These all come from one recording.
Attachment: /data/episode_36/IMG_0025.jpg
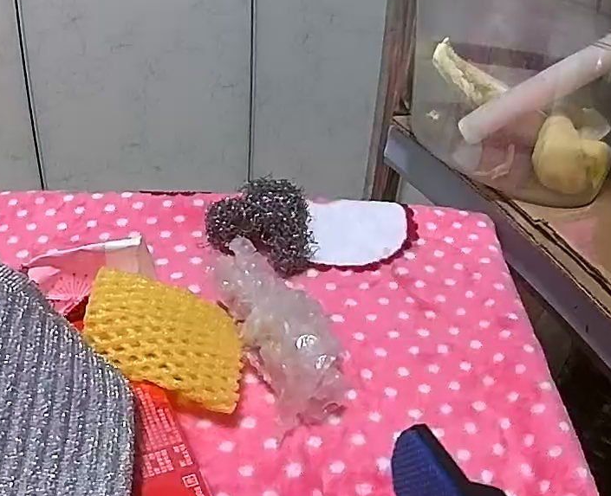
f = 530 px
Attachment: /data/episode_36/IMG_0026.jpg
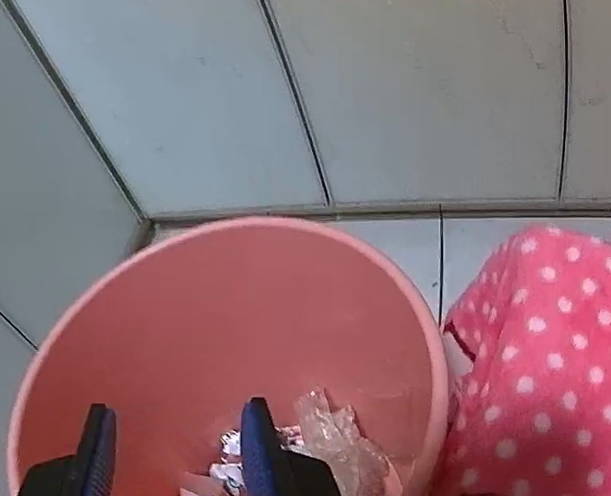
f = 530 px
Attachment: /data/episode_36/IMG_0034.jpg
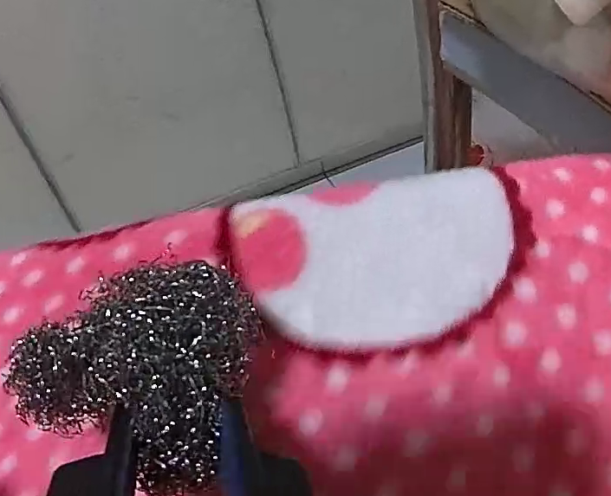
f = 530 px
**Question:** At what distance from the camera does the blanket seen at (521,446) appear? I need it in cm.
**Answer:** 14.2

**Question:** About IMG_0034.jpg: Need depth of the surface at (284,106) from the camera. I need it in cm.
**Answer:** 85.7

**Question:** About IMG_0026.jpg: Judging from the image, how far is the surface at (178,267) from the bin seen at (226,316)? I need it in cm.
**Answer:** 5.0

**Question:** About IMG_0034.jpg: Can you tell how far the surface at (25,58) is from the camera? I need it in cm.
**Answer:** 62.7

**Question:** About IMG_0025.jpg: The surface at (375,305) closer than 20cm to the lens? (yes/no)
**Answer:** No

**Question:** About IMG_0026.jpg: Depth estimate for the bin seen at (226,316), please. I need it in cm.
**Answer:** 34.7

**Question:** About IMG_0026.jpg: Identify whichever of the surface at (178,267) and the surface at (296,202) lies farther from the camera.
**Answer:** surface at (296,202)

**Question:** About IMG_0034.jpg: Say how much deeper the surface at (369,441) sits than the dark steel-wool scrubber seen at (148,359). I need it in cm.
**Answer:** 3.2

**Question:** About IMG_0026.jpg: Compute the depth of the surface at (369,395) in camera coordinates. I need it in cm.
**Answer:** 35.2

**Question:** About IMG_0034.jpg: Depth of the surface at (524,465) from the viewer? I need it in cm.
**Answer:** 13.8

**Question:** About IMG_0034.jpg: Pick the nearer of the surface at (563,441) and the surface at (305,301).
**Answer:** surface at (563,441)

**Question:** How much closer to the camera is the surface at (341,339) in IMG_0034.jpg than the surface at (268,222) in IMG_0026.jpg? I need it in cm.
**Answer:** 12.8

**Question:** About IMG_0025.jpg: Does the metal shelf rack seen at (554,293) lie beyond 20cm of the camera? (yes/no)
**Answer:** Yes

